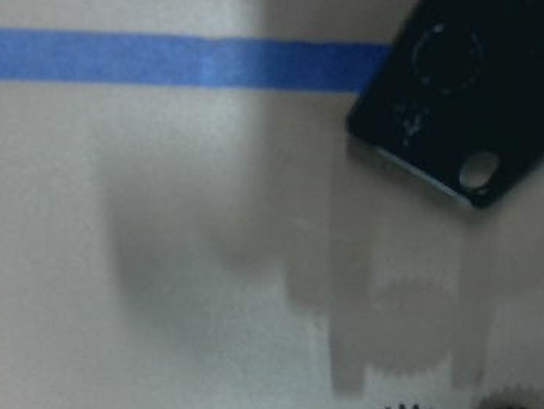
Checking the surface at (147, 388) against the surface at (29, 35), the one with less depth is the surface at (29, 35).
